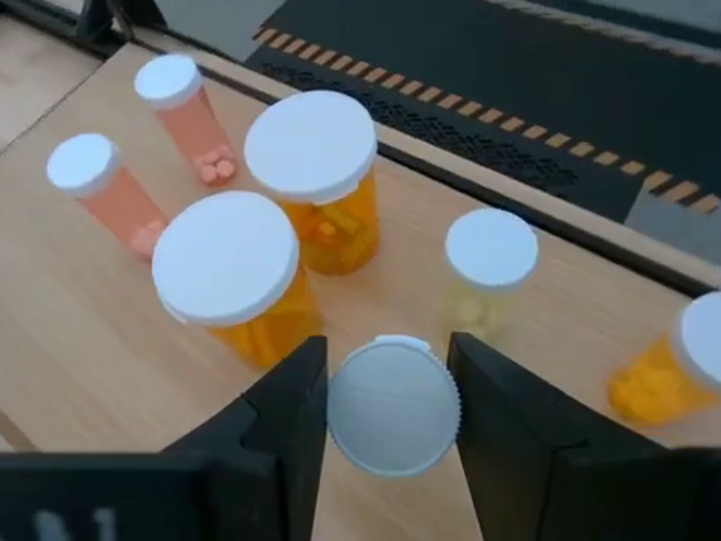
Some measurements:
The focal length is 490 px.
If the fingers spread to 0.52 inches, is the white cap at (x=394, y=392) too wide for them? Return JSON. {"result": true}
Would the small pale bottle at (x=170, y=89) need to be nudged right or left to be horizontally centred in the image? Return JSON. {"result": "right"}
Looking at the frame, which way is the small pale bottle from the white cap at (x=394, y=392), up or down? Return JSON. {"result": "up"}
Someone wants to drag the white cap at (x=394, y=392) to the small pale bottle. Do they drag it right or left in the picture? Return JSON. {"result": "left"}
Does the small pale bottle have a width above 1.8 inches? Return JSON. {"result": false}
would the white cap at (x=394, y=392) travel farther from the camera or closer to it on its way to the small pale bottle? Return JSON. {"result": "farther"}
